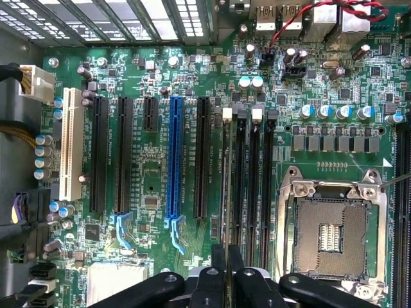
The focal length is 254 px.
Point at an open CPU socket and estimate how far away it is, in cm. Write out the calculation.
Pixel: (330, 234)
Opposite edges: (277, 233), (385, 236)
Size in pixels = √((385 - 277)² + (236 - 233)²) = 108 px
True size ≈ 7.7 cm
Depth = focal length × true size / size in pixels = 254 × 7.7 / 108 = 18.1 cm
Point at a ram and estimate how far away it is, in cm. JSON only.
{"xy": [226, 186], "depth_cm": 19.0}
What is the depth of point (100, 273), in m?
0.192
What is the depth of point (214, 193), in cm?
19.4
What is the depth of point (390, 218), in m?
0.180
